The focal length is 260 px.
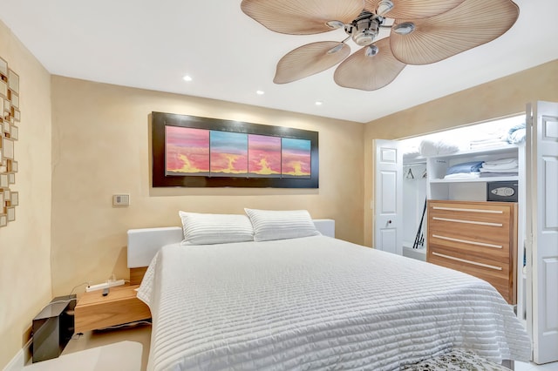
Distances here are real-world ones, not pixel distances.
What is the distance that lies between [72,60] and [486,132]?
404 cm

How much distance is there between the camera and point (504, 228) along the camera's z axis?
97.4 inches

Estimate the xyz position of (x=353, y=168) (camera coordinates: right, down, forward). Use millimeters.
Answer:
(1120, -255, 3852)

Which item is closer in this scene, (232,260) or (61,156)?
(232,260)

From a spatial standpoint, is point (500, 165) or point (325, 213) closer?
point (500, 165)

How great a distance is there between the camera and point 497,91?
2.37 m

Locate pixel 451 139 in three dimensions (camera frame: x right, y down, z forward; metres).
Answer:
(2.04, -0.54, 3.03)

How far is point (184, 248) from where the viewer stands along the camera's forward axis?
2283 mm

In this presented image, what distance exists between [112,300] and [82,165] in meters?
1.26

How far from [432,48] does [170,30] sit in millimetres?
1585

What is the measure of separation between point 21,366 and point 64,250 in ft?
2.91

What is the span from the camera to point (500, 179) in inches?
102

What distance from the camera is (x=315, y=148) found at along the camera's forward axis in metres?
3.52

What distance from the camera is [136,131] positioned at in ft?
8.59

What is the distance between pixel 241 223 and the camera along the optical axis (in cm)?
268

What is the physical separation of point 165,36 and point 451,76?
7.89 feet

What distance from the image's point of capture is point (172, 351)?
847mm

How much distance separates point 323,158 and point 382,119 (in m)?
1.02

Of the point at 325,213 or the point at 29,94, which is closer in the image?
the point at 29,94

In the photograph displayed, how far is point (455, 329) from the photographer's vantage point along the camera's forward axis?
124 centimetres

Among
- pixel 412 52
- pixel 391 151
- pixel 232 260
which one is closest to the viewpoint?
pixel 412 52

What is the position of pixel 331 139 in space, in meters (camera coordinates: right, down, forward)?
(0.76, -0.66, 3.70)

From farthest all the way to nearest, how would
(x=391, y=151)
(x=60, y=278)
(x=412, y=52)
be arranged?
(x=391, y=151) → (x=60, y=278) → (x=412, y=52)
